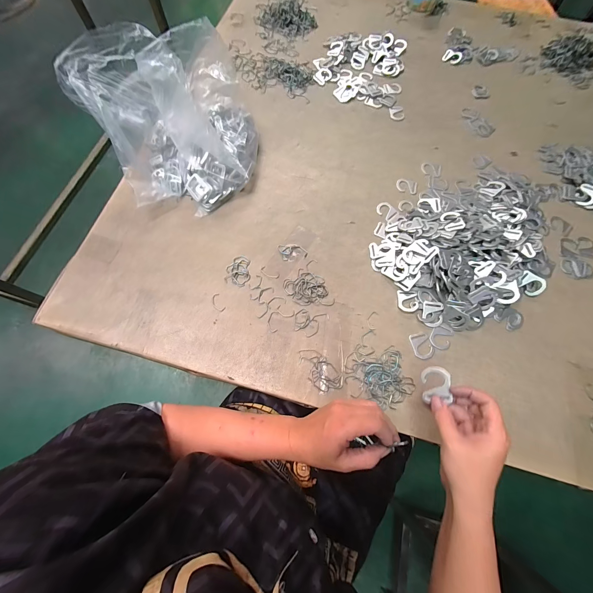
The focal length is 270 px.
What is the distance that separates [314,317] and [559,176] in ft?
2.067

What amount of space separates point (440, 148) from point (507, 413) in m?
0.567

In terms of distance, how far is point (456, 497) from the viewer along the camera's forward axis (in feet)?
0.935

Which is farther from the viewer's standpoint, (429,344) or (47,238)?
(47,238)

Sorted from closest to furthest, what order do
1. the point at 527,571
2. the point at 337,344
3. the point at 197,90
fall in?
the point at 337,344 → the point at 197,90 → the point at 527,571

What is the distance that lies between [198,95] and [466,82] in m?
0.676

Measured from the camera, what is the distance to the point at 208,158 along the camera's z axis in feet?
1.746

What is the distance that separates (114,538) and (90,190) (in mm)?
1498

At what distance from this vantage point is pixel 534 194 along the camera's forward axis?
0.580 metres

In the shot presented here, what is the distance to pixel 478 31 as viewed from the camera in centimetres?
77.2

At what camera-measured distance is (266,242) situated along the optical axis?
53.4 centimetres

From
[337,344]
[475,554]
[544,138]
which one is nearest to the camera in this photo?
[475,554]

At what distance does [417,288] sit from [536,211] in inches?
12.45

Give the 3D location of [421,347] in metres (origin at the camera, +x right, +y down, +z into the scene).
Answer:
(0.215, 0.087, 0.466)

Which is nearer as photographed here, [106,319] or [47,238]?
[106,319]

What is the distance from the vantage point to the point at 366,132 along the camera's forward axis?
2.107 ft

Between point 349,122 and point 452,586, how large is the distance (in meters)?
0.805

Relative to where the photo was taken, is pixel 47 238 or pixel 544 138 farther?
pixel 47 238

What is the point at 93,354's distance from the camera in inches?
49.65

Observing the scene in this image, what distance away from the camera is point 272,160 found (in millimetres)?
607

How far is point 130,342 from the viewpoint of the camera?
0.463 metres

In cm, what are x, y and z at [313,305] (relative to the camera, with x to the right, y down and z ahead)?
(3.1, 1.5, 48.6)

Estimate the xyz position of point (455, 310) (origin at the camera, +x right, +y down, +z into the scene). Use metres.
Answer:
(0.271, 0.025, 0.465)
